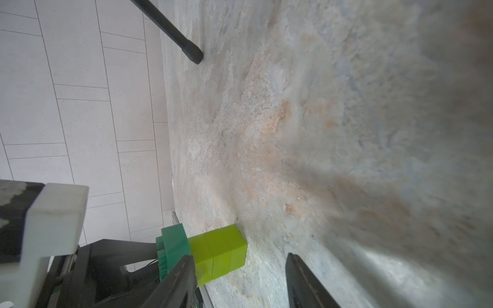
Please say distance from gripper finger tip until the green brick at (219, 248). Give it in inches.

4 inches in a straight line.

